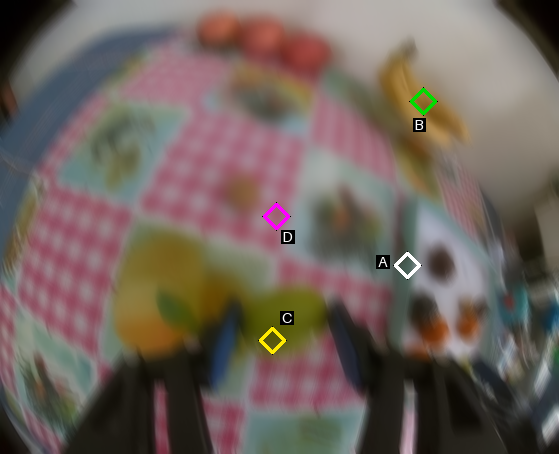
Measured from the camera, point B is 21.8 cm away.
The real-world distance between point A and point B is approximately 25.8 cm.
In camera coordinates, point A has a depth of 18.3 cm.
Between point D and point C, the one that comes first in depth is point C.
